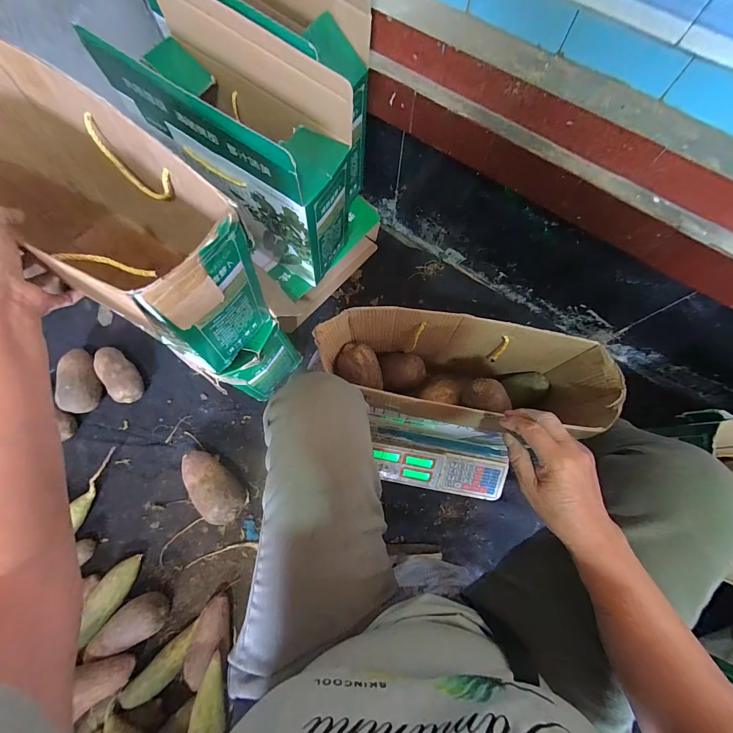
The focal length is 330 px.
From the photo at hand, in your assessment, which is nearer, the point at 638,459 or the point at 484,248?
the point at 638,459

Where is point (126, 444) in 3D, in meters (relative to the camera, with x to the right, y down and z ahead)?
(-0.538, 0.174, 0.742)

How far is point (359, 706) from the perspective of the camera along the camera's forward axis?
0.222m

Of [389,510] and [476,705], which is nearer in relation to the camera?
[476,705]

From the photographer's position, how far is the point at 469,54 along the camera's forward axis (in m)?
0.465

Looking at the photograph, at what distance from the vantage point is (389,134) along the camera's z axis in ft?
2.203

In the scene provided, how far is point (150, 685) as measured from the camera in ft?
1.897

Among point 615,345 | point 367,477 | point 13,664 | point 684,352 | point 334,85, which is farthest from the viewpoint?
point 615,345

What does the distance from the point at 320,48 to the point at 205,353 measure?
499 mm

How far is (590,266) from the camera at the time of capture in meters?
0.653

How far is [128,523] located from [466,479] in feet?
2.402

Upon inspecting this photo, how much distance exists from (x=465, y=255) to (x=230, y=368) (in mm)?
607

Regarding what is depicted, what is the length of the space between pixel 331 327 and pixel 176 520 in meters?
0.572

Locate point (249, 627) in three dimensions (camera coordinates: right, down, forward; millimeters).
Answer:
(-120, 267, 338)

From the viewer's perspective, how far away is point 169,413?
0.766 meters

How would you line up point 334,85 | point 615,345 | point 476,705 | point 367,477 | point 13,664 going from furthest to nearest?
point 615,345
point 334,85
point 367,477
point 476,705
point 13,664

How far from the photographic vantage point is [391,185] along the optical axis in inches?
30.54

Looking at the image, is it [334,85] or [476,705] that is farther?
[334,85]

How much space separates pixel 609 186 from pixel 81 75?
1.053 metres

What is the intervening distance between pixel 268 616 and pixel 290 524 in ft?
0.324

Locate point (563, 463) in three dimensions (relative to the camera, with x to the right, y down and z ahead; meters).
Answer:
(0.180, 0.088, 0.302)

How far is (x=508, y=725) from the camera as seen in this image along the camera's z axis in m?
0.211

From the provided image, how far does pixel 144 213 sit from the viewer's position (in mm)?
622
